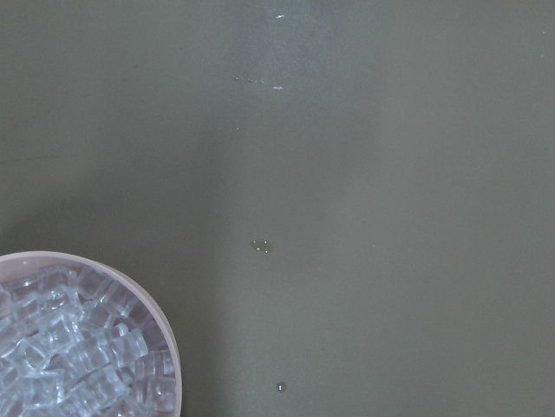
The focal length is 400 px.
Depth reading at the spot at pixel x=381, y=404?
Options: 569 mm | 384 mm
384 mm
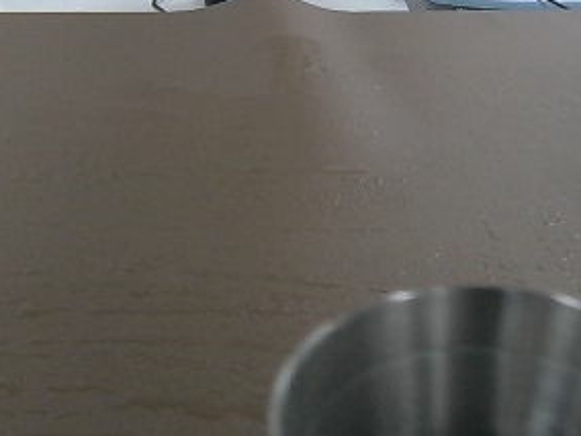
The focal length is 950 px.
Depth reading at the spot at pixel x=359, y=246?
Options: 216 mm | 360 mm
360 mm
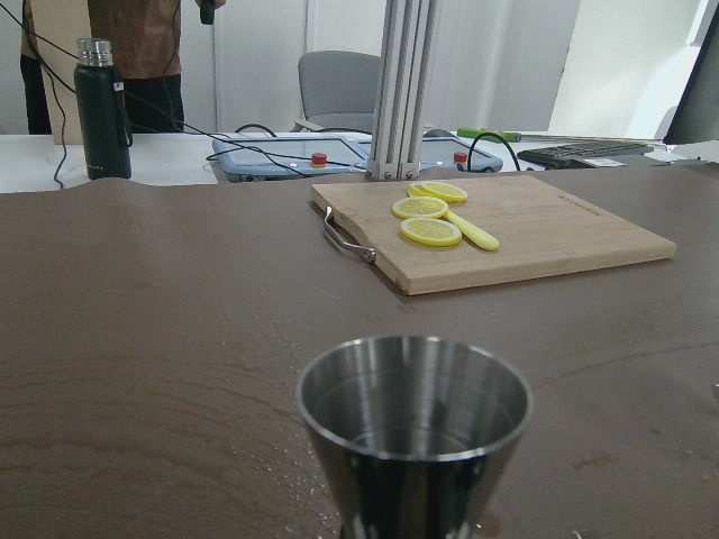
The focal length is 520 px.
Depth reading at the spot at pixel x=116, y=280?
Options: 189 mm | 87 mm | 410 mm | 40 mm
410 mm
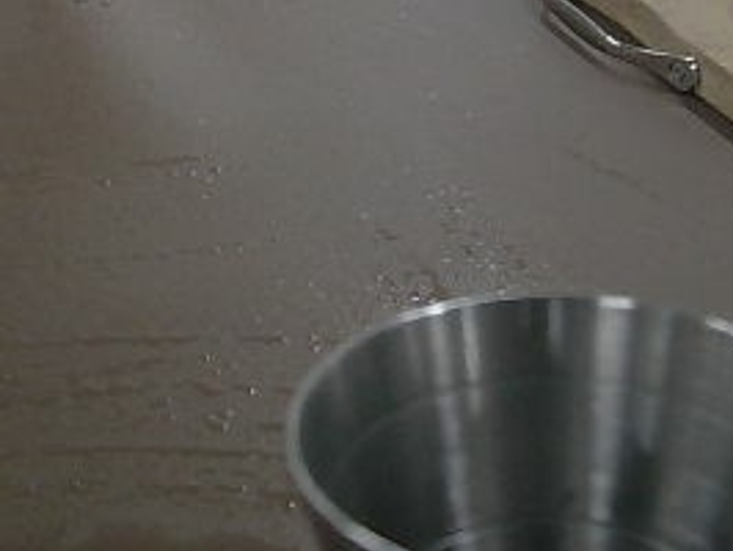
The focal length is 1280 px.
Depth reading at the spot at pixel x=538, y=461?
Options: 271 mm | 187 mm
187 mm
